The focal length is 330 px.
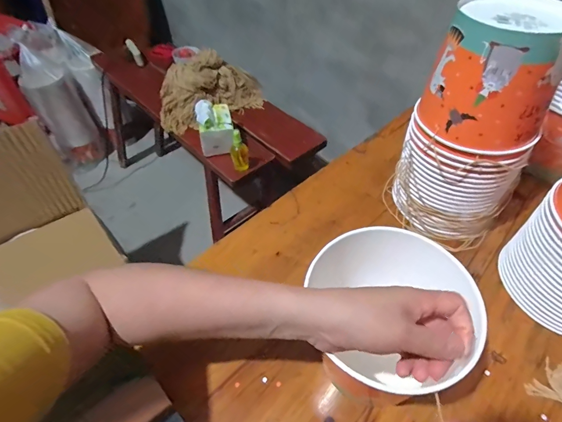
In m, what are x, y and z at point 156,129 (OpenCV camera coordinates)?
(-0.658, -0.438, 1.838)

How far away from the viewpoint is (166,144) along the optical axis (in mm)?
1765

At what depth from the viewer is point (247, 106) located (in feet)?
3.890

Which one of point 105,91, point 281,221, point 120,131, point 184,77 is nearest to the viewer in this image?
point 281,221

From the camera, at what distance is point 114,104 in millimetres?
1479

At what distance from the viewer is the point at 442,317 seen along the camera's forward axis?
0.877 feet

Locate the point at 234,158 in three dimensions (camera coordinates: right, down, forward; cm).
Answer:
(-12.3, -14.5, 92.5)

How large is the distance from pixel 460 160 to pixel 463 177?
0.027 metres

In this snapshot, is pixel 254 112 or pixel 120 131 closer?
pixel 254 112

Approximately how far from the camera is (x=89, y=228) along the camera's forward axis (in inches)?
38.57

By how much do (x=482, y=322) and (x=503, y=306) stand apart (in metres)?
0.203

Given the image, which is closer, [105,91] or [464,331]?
[464,331]

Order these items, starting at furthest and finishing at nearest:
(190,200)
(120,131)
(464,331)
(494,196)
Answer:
(190,200)
(120,131)
(494,196)
(464,331)

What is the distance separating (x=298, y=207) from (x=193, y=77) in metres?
0.722

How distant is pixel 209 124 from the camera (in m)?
0.922

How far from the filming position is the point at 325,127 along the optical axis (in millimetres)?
1382

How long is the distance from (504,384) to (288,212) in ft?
1.232

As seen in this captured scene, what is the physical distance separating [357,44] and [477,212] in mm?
853

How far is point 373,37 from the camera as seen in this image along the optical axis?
1.047 m

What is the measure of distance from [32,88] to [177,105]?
2.946ft

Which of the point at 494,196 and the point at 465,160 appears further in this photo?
the point at 494,196

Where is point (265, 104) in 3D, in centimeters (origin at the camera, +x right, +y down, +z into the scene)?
(-5.3, -39.4, 122.8)

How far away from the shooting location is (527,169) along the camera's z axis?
0.551m
